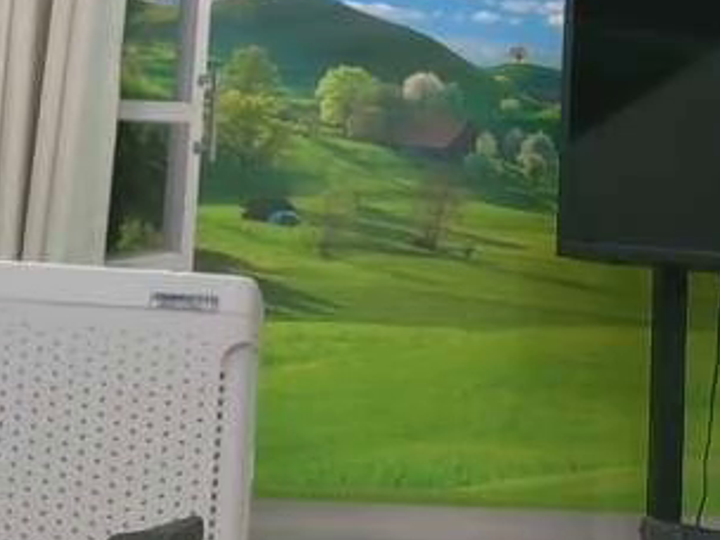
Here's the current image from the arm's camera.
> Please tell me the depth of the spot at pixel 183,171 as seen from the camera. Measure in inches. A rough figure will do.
61 inches
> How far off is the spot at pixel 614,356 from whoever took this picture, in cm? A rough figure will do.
153 centimetres
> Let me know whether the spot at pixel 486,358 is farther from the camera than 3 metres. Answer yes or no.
no
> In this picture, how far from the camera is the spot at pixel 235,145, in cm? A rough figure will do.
155 centimetres
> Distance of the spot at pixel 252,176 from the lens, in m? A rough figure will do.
1.54 metres
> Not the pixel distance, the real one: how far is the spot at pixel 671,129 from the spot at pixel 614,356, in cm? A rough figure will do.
40 centimetres
